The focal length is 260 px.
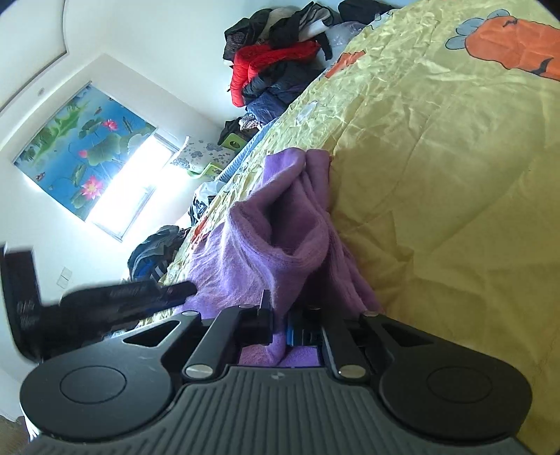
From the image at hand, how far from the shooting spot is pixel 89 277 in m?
1.851

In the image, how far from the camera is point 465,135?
12.5cm

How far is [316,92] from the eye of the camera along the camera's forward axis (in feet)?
1.722

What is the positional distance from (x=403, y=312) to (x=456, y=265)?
3.4cm

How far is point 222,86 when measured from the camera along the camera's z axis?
231.8cm

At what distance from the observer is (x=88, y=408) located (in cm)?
3.4

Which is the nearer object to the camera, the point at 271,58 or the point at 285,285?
the point at 285,285

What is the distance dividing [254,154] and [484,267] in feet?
2.177

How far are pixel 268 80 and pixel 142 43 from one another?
6.666 ft

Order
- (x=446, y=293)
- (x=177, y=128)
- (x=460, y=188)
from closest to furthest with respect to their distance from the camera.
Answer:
(x=446, y=293) < (x=460, y=188) < (x=177, y=128)

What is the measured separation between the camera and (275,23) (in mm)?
1315

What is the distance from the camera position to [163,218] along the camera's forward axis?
234.1 cm

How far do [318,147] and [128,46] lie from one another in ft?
10.700

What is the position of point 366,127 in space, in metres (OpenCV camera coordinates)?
(0.092, -0.110, 0.240)

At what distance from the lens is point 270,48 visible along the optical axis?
4.281 feet

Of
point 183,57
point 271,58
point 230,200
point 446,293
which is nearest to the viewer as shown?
point 446,293

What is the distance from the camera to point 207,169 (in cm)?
212.5

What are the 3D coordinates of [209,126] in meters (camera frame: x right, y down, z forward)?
(-0.776, -1.271, 2.810)

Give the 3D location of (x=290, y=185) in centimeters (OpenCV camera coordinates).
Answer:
(1.1, -3.7, 19.3)

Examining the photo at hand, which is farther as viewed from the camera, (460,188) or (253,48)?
(253,48)

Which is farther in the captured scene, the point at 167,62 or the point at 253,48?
the point at 167,62

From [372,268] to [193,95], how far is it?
3.038 m

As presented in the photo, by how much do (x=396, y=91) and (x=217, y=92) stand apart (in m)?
2.678
